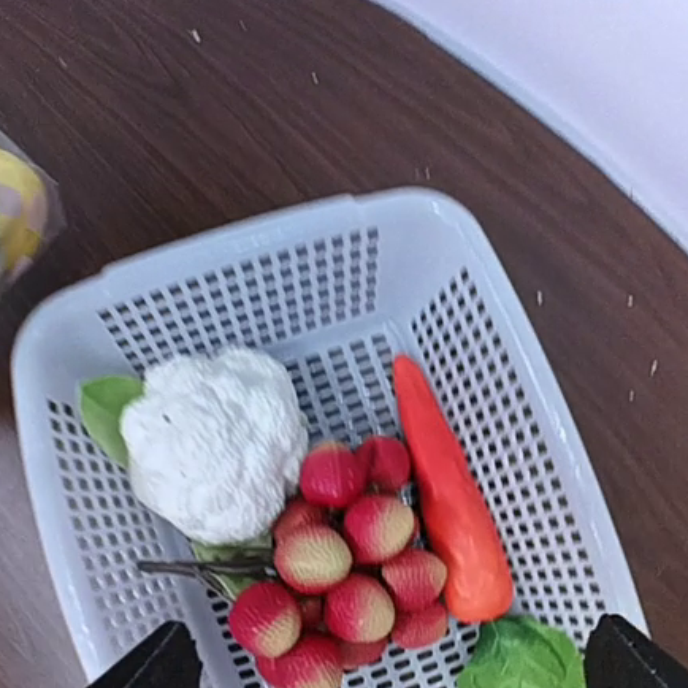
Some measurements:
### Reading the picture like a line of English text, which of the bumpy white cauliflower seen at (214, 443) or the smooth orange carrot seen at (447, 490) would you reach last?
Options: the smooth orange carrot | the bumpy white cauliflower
the smooth orange carrot

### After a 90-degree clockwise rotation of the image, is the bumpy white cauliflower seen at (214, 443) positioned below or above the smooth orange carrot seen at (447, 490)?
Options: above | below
above

